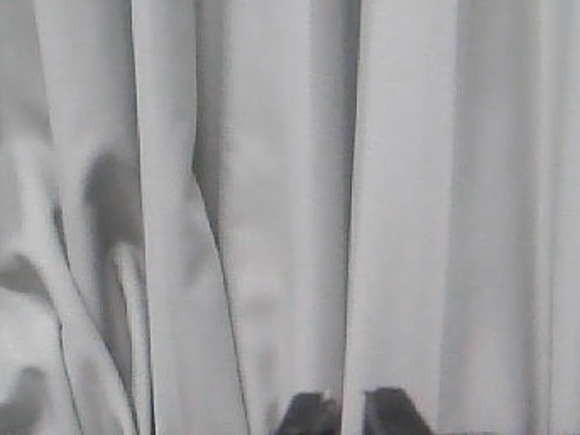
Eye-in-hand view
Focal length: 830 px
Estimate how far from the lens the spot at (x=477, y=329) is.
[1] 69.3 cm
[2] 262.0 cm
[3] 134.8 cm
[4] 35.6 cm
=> [1]
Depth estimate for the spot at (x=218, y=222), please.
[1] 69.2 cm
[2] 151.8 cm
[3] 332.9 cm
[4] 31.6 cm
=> [1]
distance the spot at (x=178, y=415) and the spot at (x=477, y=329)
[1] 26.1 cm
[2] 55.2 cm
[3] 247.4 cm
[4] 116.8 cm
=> [1]
